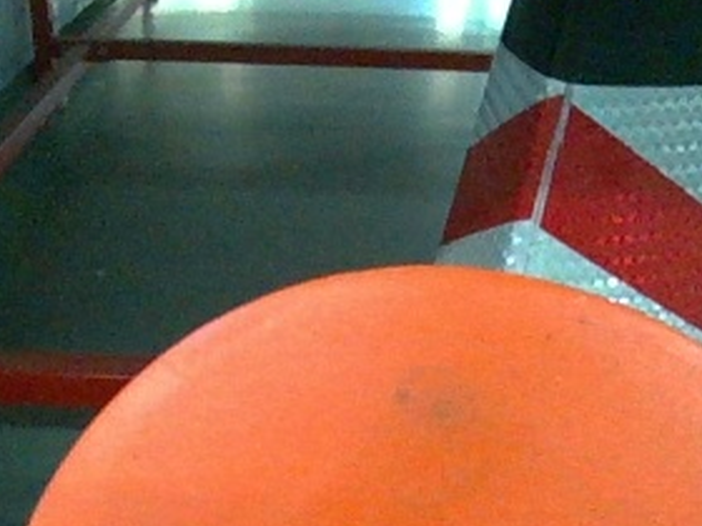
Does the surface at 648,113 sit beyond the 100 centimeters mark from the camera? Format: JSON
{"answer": false}
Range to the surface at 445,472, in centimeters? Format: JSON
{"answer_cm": 7.0}
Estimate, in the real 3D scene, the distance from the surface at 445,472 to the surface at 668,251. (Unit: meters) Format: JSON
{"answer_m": 0.531}
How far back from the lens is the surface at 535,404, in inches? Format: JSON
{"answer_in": 2.8}
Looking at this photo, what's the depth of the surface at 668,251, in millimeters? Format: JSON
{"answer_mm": 574}
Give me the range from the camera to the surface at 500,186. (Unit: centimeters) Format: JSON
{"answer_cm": 58.1}
